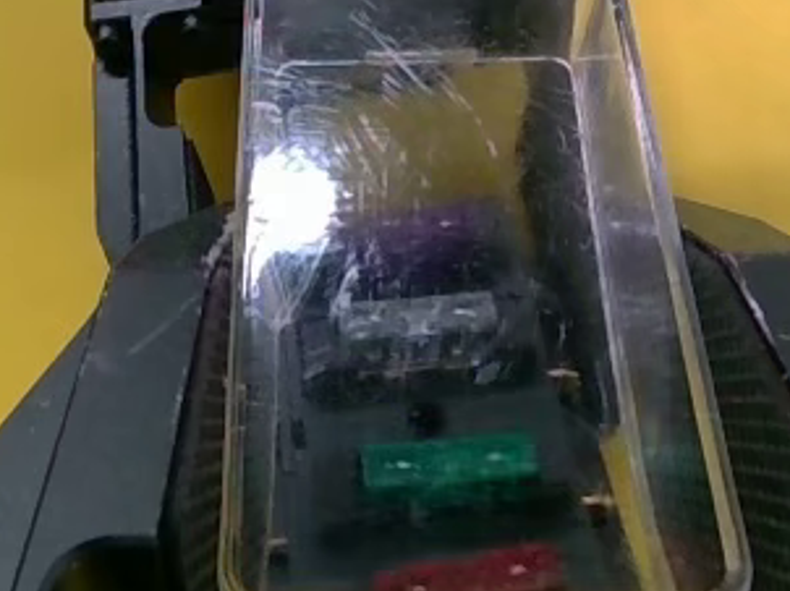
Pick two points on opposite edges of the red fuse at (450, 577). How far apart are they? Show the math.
True size ≈ 1.3 cm
Endpoints: (374, 585), (561, 566)
Size in the image = √((561 - 374)² + (585 - 566)²) = 188 px
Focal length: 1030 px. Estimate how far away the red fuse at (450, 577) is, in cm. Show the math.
Depth = focal length · true size / size in the image = 1030 · 1.3 / 188 = 7.1 cm
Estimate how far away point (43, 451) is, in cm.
6.4
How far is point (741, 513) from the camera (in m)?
0.07
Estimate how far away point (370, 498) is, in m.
0.08
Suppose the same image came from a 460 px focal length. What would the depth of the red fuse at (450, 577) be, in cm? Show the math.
Depth = focal length · true size / size in the image = 460 · 1.3 / 188 = 3.2 cm
